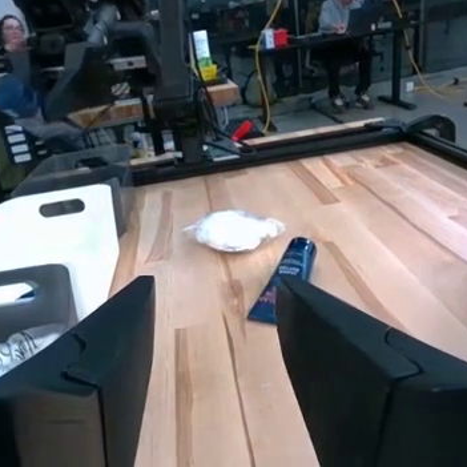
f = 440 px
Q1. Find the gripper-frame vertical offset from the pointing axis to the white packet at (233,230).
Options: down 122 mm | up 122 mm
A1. down 122 mm

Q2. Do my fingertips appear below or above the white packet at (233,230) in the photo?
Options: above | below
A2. below

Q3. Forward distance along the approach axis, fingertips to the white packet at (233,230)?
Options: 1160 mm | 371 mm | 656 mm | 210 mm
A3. 371 mm

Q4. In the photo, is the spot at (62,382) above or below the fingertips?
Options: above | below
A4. below

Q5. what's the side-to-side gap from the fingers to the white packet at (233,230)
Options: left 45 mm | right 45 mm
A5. right 45 mm

